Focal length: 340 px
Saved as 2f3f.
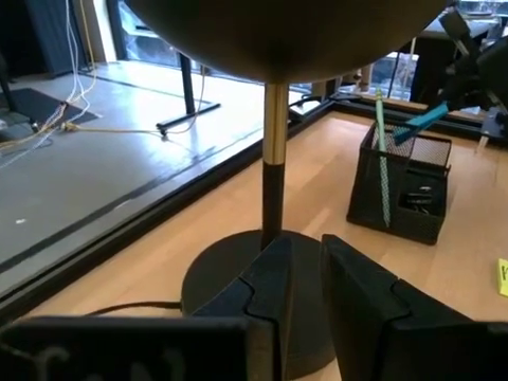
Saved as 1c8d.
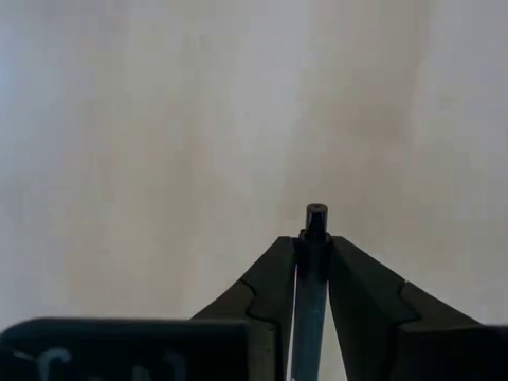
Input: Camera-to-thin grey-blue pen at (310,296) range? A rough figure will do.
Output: 0.1 m.
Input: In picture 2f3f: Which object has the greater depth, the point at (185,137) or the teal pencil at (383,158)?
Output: The point at (185,137).
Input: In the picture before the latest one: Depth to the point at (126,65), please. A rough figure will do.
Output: 4.6 m.
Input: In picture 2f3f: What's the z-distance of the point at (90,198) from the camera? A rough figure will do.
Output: 2.0 m.
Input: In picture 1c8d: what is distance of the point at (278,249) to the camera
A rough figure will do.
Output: 0.1 m.
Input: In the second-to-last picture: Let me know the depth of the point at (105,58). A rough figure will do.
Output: 4.6 m.
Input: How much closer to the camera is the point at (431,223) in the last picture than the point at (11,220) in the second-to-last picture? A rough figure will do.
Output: 1.7 m.
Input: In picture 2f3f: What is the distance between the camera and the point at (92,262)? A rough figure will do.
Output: 0.4 m.
